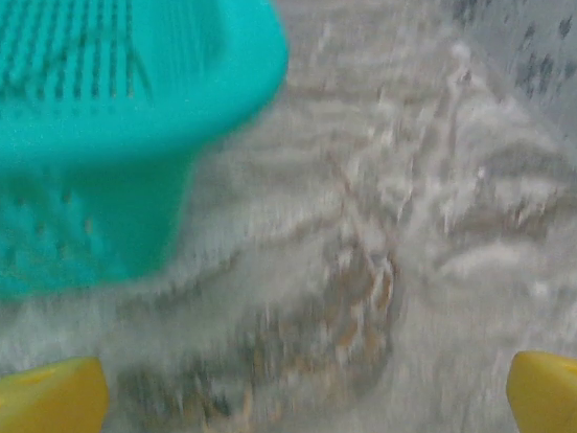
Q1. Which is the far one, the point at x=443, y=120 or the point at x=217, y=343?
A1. point at x=443, y=120

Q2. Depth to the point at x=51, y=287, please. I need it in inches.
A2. 5.9

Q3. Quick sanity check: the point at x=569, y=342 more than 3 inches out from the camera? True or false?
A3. true

